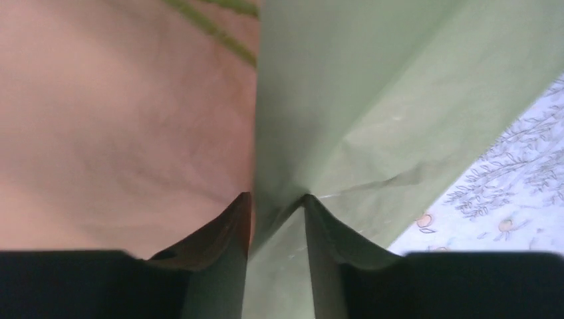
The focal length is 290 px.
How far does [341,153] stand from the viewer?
0.484ft

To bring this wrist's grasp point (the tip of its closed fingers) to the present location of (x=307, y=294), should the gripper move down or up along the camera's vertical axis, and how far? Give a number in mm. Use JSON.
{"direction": "down", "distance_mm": 66}

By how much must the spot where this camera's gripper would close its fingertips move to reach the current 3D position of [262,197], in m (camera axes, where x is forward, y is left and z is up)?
(0.005, 0.009, 0.000)

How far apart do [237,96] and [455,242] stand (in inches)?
6.14

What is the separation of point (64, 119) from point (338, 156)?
135 millimetres

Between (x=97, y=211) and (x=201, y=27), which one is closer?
(x=201, y=27)

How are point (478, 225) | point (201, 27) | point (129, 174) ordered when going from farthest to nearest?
point (478, 225) > point (129, 174) > point (201, 27)

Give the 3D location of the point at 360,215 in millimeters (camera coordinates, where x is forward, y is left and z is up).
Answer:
(162, -43, -30)

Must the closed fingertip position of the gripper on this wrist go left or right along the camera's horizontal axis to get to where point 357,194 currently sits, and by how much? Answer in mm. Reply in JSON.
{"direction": "right", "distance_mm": 43}

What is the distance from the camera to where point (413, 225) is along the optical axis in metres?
0.17

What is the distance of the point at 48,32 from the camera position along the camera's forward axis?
122mm

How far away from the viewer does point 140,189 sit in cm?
15.1

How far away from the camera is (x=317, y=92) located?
0.14 m

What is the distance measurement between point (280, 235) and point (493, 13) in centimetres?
14.9

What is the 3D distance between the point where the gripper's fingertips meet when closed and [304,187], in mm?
15

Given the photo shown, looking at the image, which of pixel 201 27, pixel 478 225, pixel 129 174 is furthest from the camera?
pixel 478 225

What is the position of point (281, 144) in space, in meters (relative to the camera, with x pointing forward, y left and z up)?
(0.146, 0.001, 0.009)

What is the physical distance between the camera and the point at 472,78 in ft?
0.45

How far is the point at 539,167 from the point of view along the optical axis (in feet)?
0.52

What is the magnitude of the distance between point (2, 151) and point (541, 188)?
28.9cm

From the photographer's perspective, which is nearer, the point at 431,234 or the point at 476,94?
the point at 476,94

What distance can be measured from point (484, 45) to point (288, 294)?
172mm

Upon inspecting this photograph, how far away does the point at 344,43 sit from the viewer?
13.0 centimetres

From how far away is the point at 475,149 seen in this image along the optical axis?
151 millimetres

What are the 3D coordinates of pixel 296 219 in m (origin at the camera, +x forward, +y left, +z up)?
(0.161, -0.008, -0.032)

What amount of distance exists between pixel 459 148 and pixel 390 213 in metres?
0.05

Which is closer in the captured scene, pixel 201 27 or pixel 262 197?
pixel 201 27
